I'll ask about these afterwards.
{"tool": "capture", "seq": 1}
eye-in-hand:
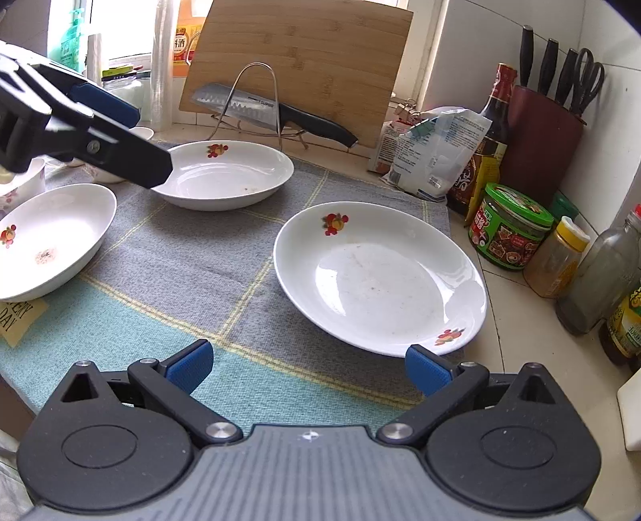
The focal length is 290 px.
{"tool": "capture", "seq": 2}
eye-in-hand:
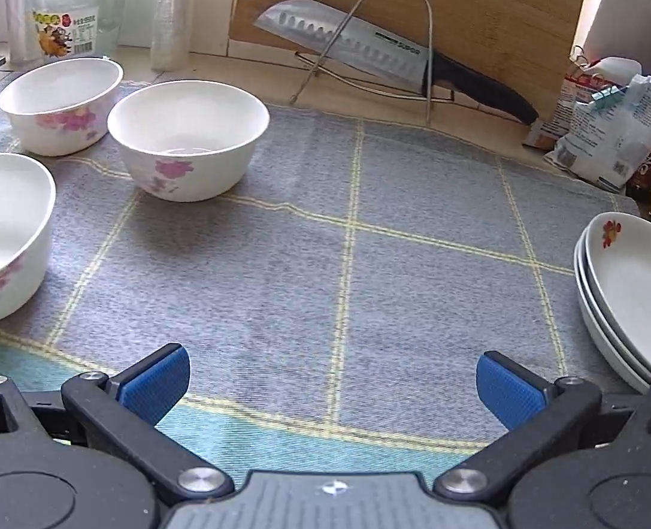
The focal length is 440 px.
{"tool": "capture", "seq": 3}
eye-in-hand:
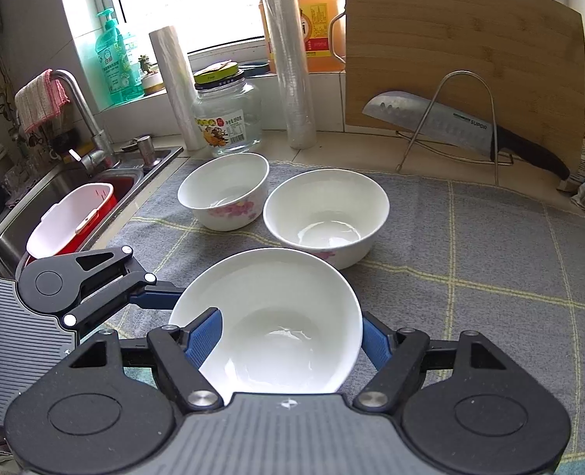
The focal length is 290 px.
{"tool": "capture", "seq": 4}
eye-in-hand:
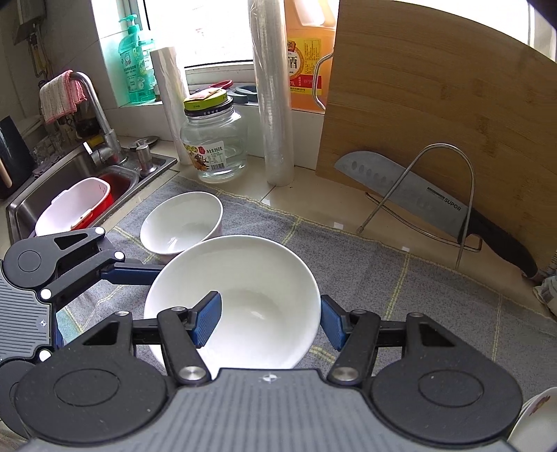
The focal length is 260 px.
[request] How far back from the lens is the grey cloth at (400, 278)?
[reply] 27.7 centimetres
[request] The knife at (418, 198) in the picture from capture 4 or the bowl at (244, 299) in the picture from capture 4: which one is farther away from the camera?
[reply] the knife
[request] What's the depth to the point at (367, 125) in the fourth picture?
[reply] 26.8 centimetres
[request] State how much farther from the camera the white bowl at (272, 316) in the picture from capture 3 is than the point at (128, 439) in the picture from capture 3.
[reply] 12.6 centimetres
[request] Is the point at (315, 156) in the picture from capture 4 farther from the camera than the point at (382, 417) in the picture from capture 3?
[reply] yes
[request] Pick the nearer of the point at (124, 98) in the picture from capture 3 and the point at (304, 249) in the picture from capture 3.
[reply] the point at (304, 249) in the picture from capture 3
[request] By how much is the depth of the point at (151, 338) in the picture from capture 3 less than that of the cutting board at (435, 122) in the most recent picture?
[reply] 14.2 centimetres
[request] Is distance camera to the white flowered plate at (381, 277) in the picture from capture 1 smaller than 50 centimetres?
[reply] yes
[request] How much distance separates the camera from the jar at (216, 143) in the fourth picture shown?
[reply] 38.4 centimetres
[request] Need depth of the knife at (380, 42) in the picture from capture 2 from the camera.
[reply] 39.4 centimetres
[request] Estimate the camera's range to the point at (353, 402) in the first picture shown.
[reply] 17.5 centimetres
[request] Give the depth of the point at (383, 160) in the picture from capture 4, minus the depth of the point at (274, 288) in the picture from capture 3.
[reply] 10.3 centimetres
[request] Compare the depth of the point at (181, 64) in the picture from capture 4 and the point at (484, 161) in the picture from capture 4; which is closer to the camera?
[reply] the point at (484, 161) in the picture from capture 4
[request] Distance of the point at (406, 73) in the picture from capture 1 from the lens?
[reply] 47.5 centimetres
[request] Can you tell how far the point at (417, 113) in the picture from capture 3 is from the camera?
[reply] 31.9 centimetres
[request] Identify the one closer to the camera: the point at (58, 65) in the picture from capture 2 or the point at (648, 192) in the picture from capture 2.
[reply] the point at (58, 65) in the picture from capture 2
